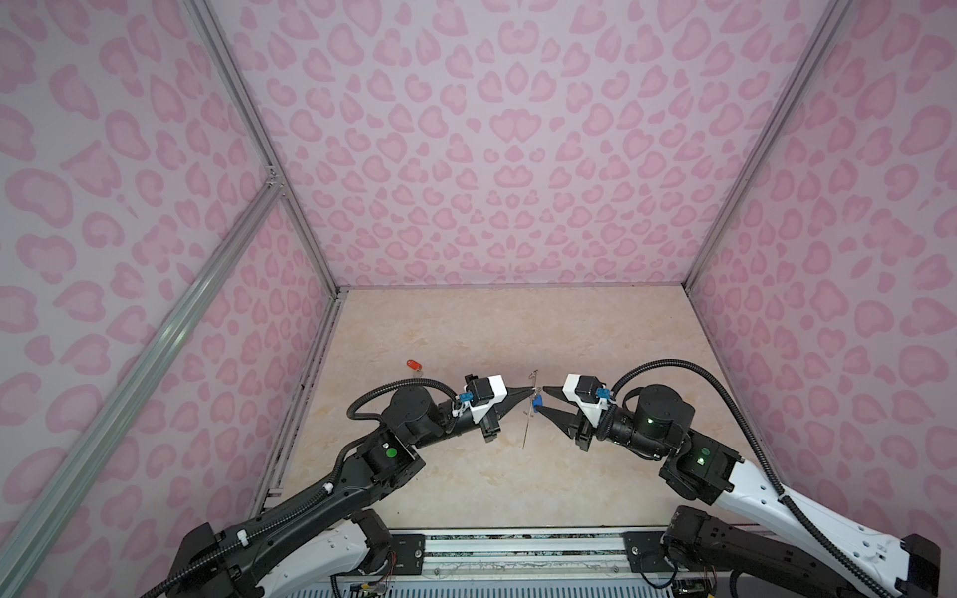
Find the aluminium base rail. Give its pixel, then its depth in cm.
(582, 555), 76.2 cm
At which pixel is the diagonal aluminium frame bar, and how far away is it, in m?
(271, 190), 0.900 m
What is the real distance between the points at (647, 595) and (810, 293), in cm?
71.4
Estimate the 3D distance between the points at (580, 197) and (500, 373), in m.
0.533
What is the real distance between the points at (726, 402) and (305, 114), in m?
1.004
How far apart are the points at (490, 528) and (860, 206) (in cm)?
95.5
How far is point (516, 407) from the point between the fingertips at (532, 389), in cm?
4.3
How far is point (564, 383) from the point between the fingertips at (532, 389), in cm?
7.7
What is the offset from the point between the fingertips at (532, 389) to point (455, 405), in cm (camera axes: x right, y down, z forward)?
-11.7, 0.2, -10.3
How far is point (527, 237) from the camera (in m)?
1.120
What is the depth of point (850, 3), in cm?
67.8
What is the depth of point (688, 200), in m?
1.029
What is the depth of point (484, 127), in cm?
88.9
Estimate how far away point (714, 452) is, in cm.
52.2
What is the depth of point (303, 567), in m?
0.527
